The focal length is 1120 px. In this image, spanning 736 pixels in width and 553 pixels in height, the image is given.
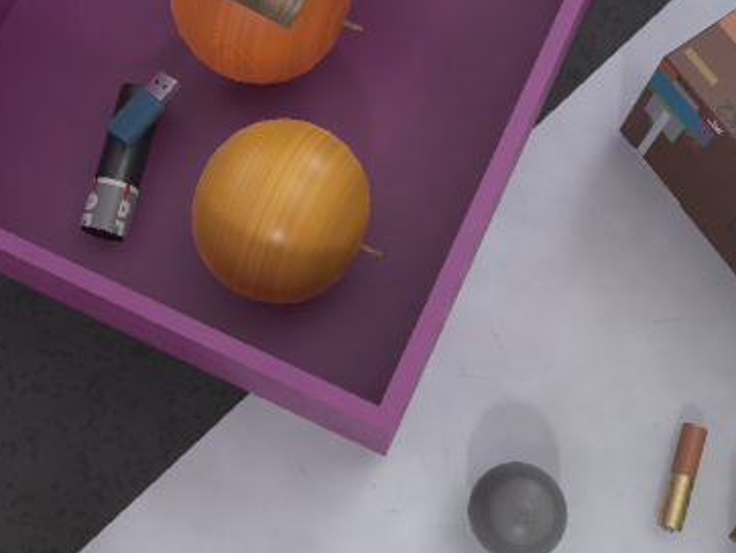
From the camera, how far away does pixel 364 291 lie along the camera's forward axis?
19.71 inches

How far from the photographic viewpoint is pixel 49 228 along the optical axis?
0.508 meters

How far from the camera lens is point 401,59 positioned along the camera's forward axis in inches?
20.67

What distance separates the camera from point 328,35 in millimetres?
477

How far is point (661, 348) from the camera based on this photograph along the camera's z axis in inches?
19.62

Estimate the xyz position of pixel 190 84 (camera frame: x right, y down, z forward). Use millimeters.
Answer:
(-84, -91, 523)

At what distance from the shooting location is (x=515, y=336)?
1.640 ft

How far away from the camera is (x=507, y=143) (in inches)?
15.45

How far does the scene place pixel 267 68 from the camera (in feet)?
1.549
